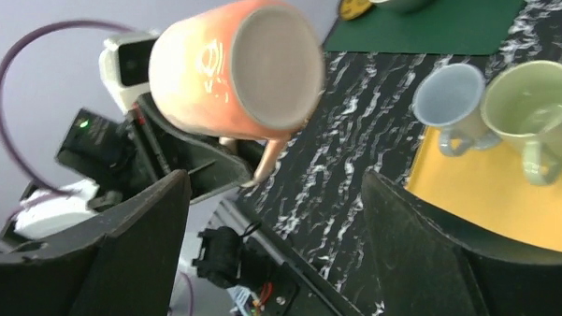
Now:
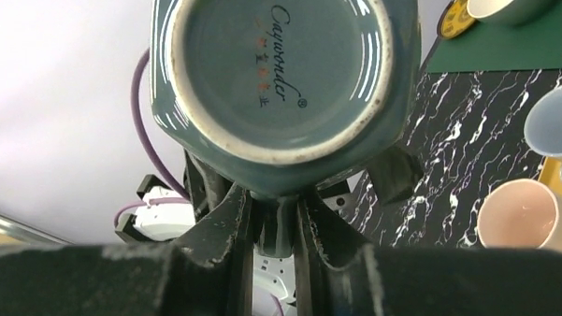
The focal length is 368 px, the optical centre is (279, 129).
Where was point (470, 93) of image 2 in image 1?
[364, 71]
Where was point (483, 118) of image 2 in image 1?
[376, 94]
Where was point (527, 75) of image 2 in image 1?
[414, 58]
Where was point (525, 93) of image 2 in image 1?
[412, 74]
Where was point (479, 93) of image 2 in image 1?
[373, 71]
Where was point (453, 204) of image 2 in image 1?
[349, 171]
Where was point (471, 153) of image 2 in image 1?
[365, 126]
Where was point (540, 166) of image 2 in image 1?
[420, 137]
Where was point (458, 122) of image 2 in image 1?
[354, 98]
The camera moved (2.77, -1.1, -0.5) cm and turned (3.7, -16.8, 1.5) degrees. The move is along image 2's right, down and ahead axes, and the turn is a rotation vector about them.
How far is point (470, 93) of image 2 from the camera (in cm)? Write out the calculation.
Same point in image 1: (364, 71)
Lens distortion: small
Without the rotation = (364, 71) rotated by (-3.7, 16.8, -1.5) degrees = (487, 86)
Parallax in x = 487 − 470 = 17 px
Pixels from centre = 487 − 279 = 208 px
Depth = (focal length × move right − pixels from centre × move ahead) ÷ parallax = (368 × 2.77 − 208 × (-0.5)) ÷ 17 = (1019.36 − (-104)) ÷ 17 = 1123.36 ÷ 17 = 66.1 cm
